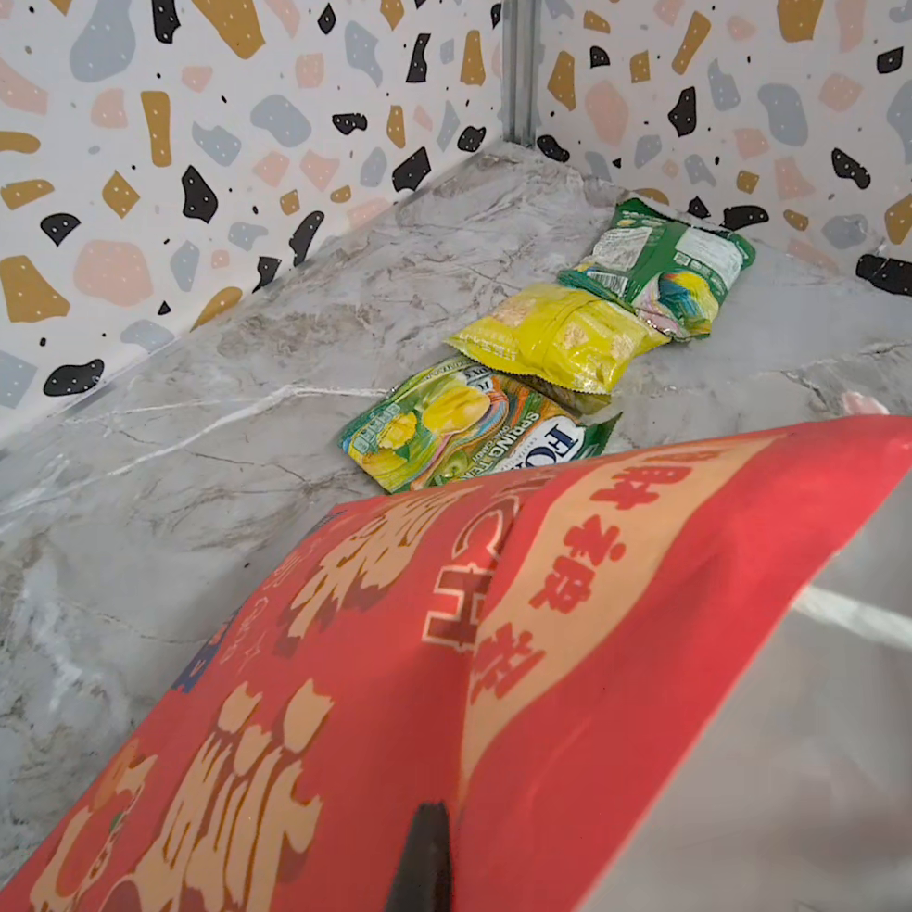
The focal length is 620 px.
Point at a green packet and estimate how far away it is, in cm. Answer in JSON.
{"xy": [663, 266], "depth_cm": 51.2}
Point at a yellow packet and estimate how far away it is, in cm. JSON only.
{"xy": [558, 335], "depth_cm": 45.1}
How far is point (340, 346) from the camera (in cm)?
52.1
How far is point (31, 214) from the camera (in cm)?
44.2
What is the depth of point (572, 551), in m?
0.11
